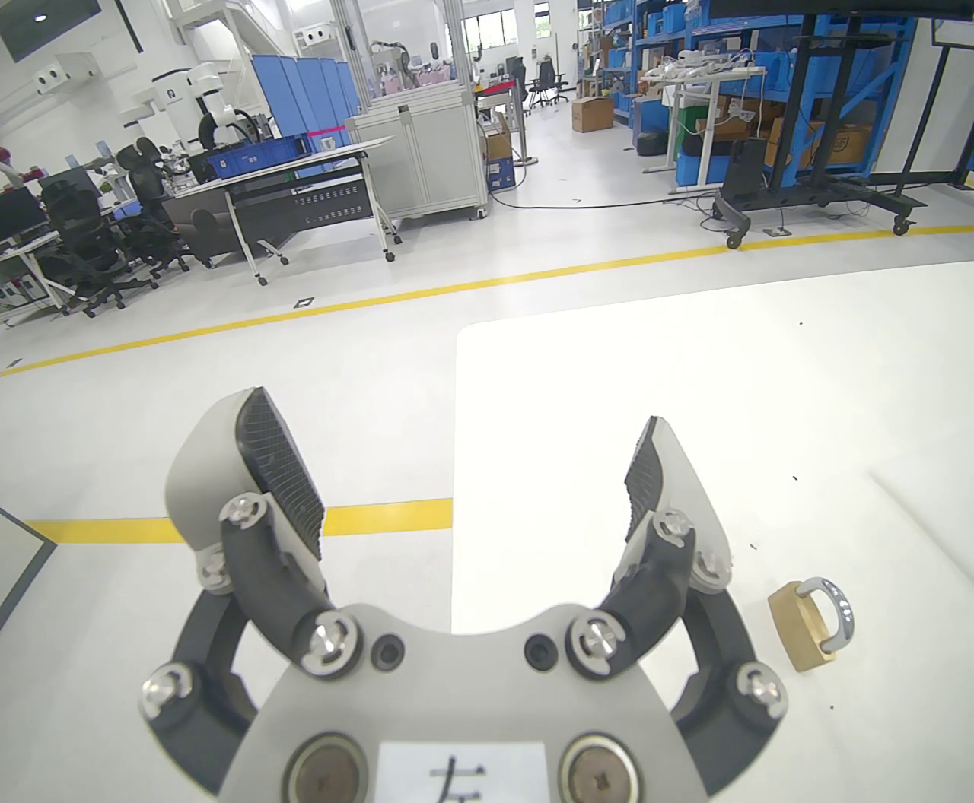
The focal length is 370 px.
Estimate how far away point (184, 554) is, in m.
1.17
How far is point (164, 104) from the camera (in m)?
2.81
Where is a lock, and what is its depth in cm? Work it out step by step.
Position in the image: (807, 625)
Opposite edges: (798, 581), (831, 661)
Apparent size = sqrt((831 - 798)^2 + (661 - 581)^2) = 87 px
Actual size ≈ 4.7 cm
Distance from the camera = focal length * actual size / apparent size = 370 * 4.7 / 87 = 20.0 cm
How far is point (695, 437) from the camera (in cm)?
33.1
